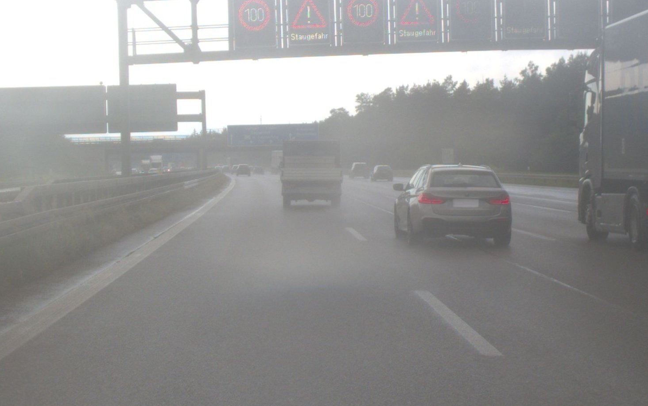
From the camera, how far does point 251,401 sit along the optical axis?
31.6 ft

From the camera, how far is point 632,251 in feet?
80.5

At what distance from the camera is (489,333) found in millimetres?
13393

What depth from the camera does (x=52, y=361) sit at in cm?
1159

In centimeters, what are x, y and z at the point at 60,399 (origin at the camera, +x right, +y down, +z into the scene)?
(-167, 123, 959)

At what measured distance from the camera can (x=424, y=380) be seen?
10.4 metres

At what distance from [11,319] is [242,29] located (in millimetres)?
39399

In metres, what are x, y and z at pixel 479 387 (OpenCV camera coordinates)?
(1.04, 1.22, 10.19)

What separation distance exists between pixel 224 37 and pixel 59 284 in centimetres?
3526

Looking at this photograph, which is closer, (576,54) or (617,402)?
(617,402)

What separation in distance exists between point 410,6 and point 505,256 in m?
29.3

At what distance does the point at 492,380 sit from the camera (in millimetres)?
10608

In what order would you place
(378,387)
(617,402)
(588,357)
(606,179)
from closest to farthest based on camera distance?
(617,402) → (378,387) → (588,357) → (606,179)

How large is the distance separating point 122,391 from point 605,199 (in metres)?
15.8

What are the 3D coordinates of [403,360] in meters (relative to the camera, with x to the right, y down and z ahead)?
(0.60, 1.18, 11.47)

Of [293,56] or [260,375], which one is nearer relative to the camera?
[260,375]

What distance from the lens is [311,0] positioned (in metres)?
53.1

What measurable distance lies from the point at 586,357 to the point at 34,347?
14.3ft

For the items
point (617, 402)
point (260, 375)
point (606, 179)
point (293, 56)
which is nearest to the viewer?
point (617, 402)

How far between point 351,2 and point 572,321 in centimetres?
3954

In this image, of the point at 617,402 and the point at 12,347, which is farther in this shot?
the point at 12,347

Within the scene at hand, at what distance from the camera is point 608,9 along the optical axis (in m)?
53.5

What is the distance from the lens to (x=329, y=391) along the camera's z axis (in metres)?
10.3
